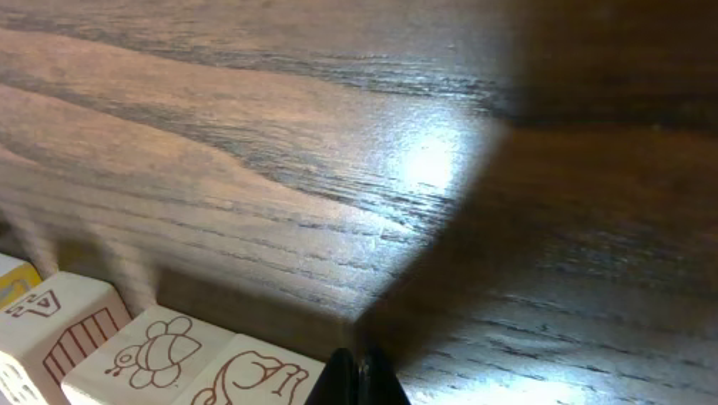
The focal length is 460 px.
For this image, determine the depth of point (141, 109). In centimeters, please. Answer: 9 cm
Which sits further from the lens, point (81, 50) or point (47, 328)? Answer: point (47, 328)
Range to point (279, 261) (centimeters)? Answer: 9 cm
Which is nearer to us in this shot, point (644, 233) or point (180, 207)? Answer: point (644, 233)
